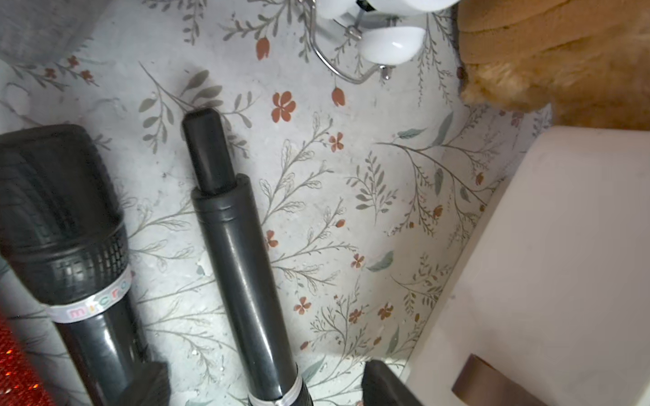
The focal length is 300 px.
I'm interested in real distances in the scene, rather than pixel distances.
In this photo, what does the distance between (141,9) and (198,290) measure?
142 mm

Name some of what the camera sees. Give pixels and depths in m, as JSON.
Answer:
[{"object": "microphone", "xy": [246, 283], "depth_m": 0.157}]

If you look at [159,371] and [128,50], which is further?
[128,50]

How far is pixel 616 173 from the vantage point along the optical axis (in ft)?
0.521

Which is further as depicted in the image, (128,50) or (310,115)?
(310,115)

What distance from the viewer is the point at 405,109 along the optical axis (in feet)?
0.741

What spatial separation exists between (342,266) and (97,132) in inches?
6.97

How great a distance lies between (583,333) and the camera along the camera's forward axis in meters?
0.148

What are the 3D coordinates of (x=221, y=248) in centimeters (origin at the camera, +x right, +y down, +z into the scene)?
(-5.3, 2.2, 14.9)

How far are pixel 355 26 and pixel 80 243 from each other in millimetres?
158

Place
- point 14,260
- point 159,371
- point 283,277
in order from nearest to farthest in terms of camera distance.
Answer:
point 159,371 → point 14,260 → point 283,277

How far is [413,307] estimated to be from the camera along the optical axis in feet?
0.978

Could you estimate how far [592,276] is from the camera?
152 millimetres

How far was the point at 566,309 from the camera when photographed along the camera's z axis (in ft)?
0.506

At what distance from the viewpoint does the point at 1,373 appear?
108mm

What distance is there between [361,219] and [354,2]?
0.132 meters

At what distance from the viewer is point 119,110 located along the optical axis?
12.9cm

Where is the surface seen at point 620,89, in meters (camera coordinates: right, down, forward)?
(0.145, -0.053, 0.182)
